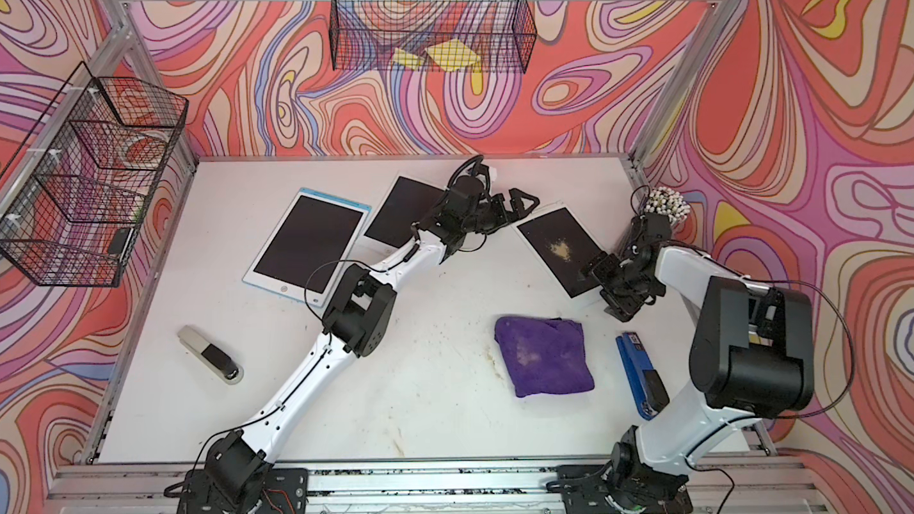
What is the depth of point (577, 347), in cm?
86.8
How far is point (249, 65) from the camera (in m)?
1.06
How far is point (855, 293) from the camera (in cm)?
68.2
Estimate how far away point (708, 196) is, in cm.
100.2
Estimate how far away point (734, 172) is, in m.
0.92
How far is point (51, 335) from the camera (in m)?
0.77
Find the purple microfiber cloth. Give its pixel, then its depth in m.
(543, 355), 0.849 m
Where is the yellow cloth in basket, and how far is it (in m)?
(451, 55), 0.926 m
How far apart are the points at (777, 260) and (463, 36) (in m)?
0.72
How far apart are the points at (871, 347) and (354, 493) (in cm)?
78.9
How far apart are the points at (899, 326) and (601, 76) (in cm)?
68.7
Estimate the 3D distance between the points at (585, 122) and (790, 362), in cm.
81.0
